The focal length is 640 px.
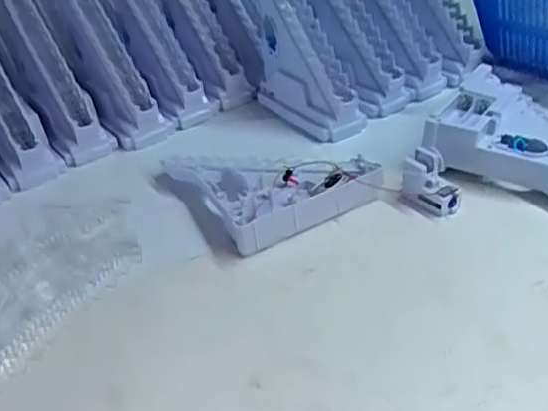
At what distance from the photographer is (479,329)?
40.0cm

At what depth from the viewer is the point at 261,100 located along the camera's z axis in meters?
0.679

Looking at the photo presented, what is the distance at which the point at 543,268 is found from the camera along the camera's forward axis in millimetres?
444

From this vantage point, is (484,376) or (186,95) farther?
(186,95)

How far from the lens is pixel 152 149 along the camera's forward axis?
2.072ft

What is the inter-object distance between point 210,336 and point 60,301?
0.113 metres

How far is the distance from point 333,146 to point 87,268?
0.859ft

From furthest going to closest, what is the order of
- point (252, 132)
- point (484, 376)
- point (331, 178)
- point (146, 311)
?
point (252, 132) → point (331, 178) → point (146, 311) → point (484, 376)

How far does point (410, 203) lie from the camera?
20.14 inches

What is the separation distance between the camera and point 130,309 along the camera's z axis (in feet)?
1.471

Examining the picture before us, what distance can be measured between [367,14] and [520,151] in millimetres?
230

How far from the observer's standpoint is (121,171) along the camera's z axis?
61.5cm

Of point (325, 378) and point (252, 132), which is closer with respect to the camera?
point (325, 378)

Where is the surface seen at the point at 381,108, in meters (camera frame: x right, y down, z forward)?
(0.107, -0.097, 0.638)

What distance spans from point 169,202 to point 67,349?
165mm

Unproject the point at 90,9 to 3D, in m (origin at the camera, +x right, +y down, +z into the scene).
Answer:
(-0.170, -0.182, 0.606)

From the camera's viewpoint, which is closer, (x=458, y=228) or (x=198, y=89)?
(x=458, y=228)

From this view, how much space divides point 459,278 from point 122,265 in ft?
0.803

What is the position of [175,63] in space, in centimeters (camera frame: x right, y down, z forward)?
(-10.0, -14.4, 65.6)

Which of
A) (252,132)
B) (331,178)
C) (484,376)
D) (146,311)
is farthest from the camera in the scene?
(252,132)

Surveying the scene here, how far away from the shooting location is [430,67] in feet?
2.156

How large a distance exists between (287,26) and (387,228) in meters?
0.245

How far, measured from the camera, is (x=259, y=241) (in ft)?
1.603
